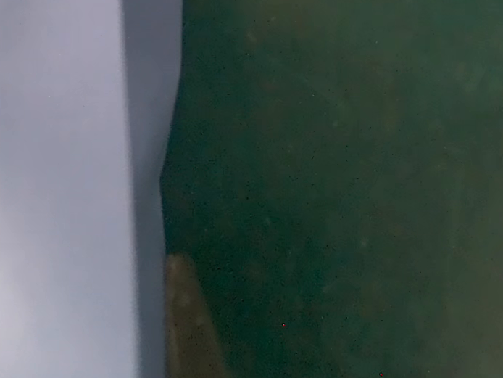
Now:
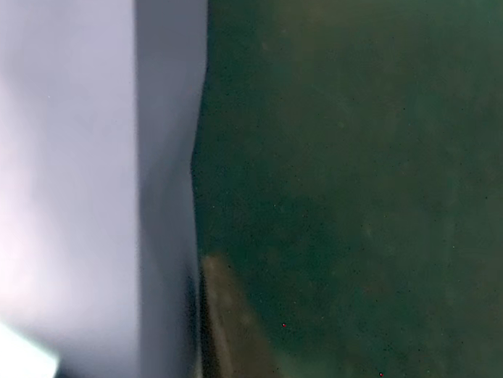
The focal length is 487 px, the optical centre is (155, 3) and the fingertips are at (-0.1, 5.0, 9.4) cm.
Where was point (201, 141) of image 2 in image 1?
[175, 144]
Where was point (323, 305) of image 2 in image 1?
[314, 324]
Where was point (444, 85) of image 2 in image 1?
[447, 79]
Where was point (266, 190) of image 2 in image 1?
[250, 197]
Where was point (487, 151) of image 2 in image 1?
[493, 152]
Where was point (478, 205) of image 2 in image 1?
[483, 211]
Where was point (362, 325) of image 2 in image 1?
[355, 346]
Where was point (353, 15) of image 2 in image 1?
[349, 2]
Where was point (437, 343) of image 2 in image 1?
[437, 364]
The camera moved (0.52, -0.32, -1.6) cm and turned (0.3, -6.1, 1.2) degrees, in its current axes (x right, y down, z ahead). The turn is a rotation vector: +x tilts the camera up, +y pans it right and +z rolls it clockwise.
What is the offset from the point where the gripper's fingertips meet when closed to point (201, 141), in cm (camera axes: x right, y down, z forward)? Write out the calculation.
Match in image 1: (175, 144)
Lens distortion: small
With the camera's turn undone = (175, 144) rotated by (-0.3, 6.1, -1.2) degrees = (230, 147)
Shift in x = 230 - 201 = 29 px
Pixels from centre = 230 - 155 = 75 px
Depth = (focal length × move right - pixels from centre × move ahead) / shift = (487 × 0.52 - 75 × (-1.6)) / 29 = (253.24 - (-120)) / 29 = 373.24 / 29 = 12.9 cm
Right of the camera ≈ 1.2 cm
Down from the camera ≈ 3.4 cm
Offset = (right, down, depth) - fingertips = (1.2, 3.4, 12.9) - (-0.1, 5.0, 9.4) = (1.3, -1.6, 3.5) cm
If I closed now, would that point be between the fingertips? no
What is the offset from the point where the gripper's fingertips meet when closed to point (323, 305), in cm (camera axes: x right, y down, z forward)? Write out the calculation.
Match in image 1: (314, 324)
Lens distortion: small
With the camera's turn undone = (314, 324) rotated by (-0.3, 6.1, -1.2) degrees = (382, 337)
Shift in x = 382 - 323 = 59 px
Pixels from centre = 382 - 155 = 227 px
Depth = (focal length × move right - pixels from centre × move ahead) / shift = (487 × 0.52 - 227 × (-1.6)) / 59 = (253.24 - (-363.2)) / 59 = 616.44 / 59 = 10.4 cm
Right of the camera ≈ 3.6 cm
Down from the camera ≈ 6.0 cm
Offset = (right, down, depth) - fingertips = (3.6, 6.0, 10.4) - (-0.1, 5.0, 9.4) = (3.7, 1.0, 1.0) cm
If I closed now, would that point be between the fingertips? maybe
